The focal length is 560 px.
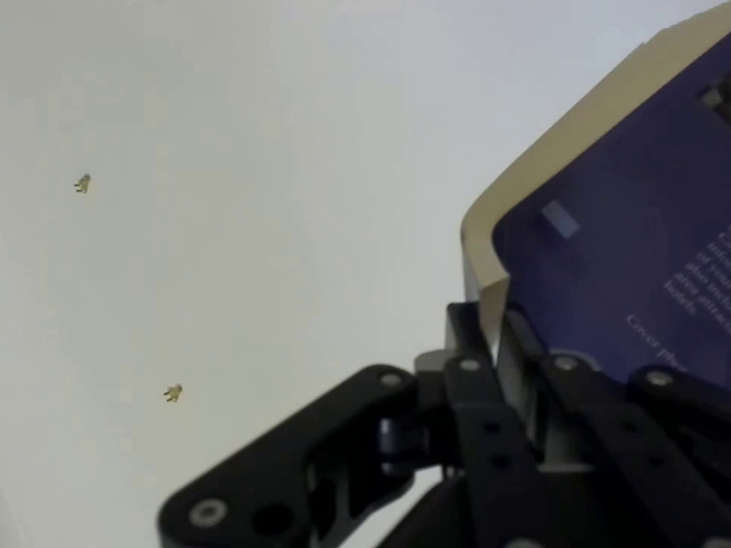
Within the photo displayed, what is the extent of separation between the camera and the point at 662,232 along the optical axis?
17.7 centimetres

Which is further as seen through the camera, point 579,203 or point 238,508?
point 579,203

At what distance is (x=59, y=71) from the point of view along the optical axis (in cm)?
88.9

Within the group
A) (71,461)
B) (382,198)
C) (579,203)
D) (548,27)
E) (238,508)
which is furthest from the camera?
(71,461)

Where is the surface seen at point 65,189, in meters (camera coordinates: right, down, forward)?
(-0.487, -0.138, 0.924)

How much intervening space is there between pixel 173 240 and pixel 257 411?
27.1 cm

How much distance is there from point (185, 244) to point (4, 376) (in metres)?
0.607

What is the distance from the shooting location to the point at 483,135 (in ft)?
1.796

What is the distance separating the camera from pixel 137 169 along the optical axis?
82.7 cm

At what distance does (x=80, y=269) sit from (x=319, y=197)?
0.499m

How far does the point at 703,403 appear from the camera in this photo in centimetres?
10.8

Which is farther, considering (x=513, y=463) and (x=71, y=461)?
(x=71, y=461)

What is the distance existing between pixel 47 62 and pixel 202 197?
389 mm

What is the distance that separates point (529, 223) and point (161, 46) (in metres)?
0.742

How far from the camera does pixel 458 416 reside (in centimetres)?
9.8

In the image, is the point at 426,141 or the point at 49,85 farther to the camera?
the point at 49,85

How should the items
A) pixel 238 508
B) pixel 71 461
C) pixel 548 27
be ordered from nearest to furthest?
pixel 238 508 < pixel 548 27 < pixel 71 461

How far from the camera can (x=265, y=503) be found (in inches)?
3.39

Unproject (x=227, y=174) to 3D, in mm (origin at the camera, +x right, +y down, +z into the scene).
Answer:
(-180, -130, 736)

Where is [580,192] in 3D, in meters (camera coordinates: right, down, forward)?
(0.068, -0.026, 0.174)

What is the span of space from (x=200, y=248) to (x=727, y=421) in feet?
2.435

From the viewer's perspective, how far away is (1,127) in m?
0.992

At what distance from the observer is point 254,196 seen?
2.354 feet
